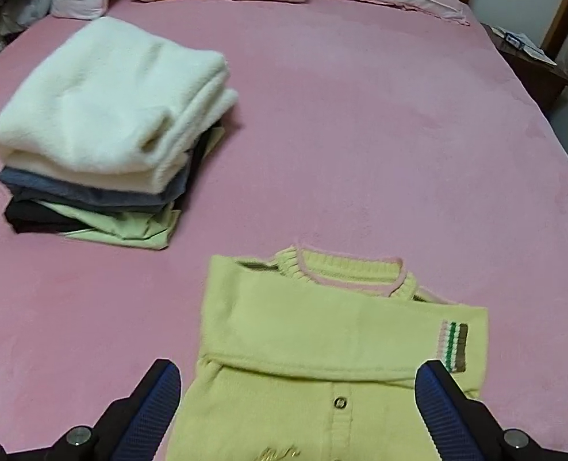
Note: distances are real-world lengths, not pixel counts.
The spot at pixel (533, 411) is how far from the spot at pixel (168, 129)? It comes to 0.559 m.
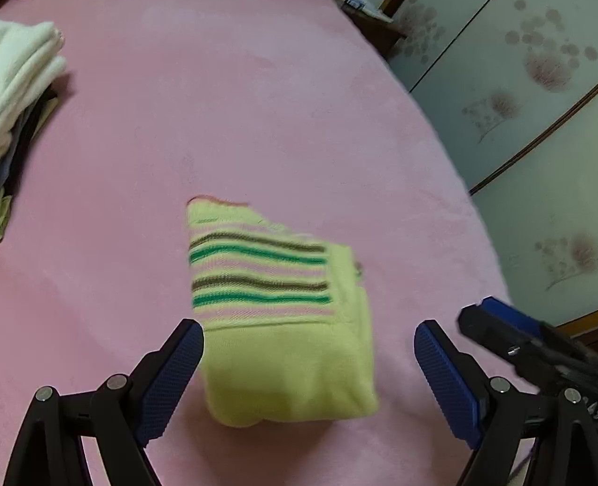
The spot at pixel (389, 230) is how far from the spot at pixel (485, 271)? It comes to 0.251 m.
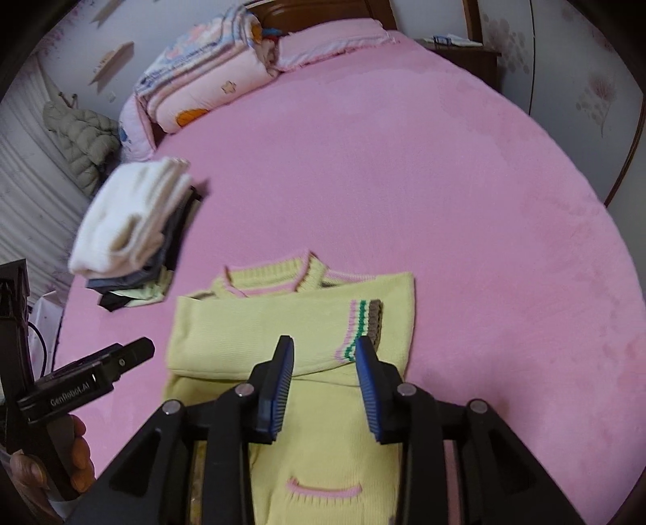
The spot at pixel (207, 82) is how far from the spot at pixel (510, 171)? It comes to 1.180 m.
